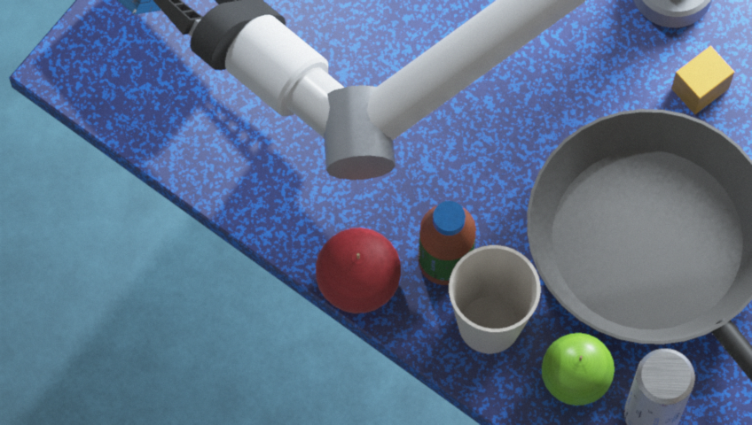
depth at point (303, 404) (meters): 3.33
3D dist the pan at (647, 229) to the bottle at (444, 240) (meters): 0.23
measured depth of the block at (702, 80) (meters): 2.74
